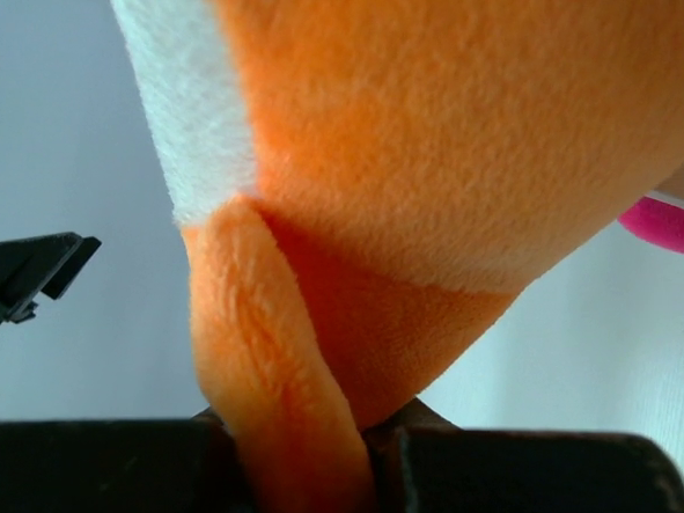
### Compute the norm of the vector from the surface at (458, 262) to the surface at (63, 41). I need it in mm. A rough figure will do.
827

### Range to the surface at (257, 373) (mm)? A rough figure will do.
64

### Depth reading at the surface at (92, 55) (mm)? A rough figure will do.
707

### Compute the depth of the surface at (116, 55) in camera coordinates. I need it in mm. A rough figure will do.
722

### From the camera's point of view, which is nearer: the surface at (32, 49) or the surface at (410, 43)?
surface at (410, 43)

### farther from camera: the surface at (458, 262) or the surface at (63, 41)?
surface at (63, 41)

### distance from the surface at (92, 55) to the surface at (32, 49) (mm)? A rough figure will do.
78

